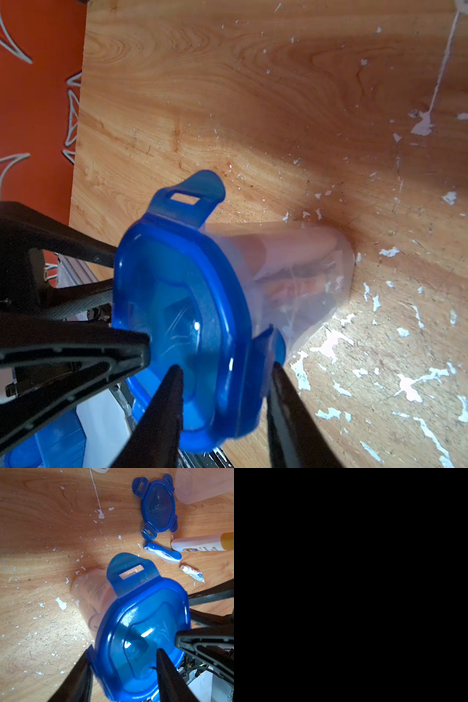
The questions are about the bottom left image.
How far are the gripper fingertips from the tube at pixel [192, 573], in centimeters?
I estimate 29.0 centimeters.
